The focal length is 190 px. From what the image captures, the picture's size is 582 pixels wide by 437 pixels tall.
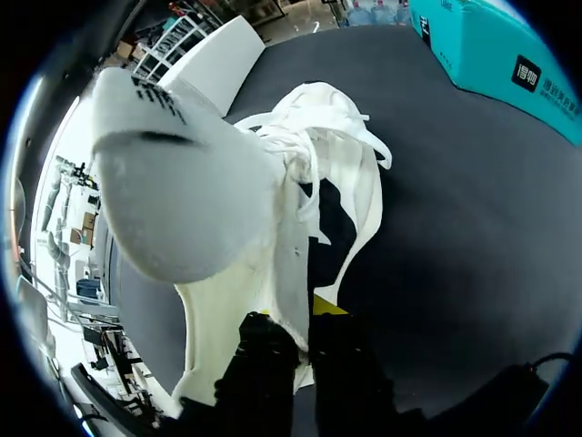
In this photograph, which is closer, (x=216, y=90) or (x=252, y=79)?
(x=216, y=90)

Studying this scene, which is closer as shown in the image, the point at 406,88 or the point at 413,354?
the point at 413,354

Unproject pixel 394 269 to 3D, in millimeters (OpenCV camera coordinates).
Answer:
(79, 40, 153)

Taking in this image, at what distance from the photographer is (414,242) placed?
0.15 m

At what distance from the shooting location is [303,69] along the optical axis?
265mm

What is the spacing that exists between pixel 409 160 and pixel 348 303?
0.501 ft

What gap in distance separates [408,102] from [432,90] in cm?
5.2

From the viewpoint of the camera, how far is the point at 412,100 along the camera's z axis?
0.18 metres

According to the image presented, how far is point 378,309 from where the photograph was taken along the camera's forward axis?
0.15 meters

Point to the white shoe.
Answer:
[272, 208]

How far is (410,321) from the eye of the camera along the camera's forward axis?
13.5 centimetres

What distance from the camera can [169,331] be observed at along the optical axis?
254 millimetres

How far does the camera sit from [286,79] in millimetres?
272

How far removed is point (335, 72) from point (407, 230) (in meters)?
0.27

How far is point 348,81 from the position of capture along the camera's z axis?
8.65 inches

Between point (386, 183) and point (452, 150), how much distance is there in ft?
0.30

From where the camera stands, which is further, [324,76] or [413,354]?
[324,76]

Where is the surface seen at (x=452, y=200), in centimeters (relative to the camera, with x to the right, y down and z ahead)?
(14.1, -2.2, 14.2)
